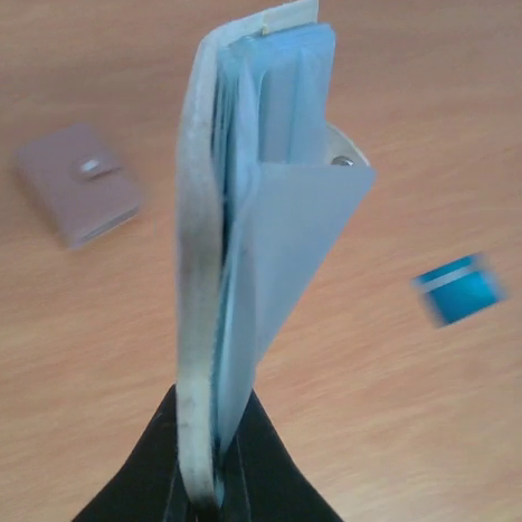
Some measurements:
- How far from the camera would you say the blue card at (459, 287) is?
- Seen from the camera, the blue card at (459, 287) lies at a depth of 17.3 in.
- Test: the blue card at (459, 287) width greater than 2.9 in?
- no
